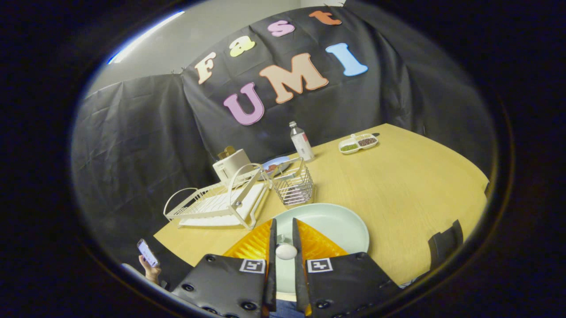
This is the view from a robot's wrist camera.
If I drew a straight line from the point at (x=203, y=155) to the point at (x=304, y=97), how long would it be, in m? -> roughly 0.901 meters
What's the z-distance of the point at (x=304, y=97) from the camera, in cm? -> roughly 78.1 centimeters
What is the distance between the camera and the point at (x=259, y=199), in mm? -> roughly 416 millimeters
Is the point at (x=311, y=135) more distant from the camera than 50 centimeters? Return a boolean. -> true
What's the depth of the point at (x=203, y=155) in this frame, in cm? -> roughly 102.6 centimeters
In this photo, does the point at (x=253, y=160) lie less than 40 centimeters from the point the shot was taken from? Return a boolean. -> false
